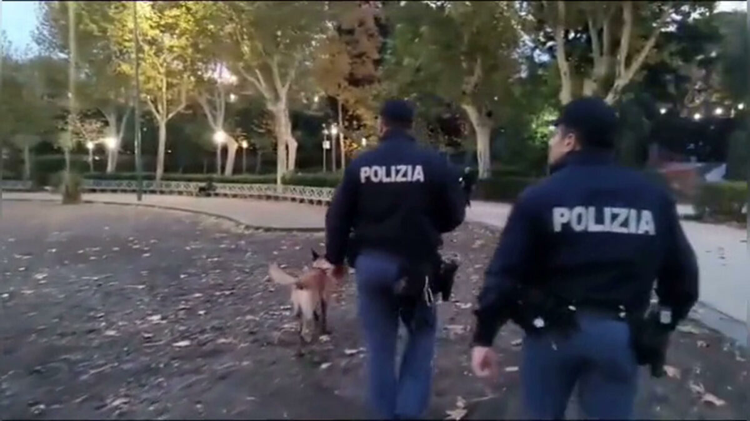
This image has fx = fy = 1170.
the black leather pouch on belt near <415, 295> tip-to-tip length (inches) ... 11
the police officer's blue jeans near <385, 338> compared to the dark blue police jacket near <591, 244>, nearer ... dark blue police jacket
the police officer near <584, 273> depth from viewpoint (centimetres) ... 398
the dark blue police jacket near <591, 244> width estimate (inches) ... 21
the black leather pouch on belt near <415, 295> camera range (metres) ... 4.80
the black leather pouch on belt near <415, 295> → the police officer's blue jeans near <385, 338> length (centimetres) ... 23
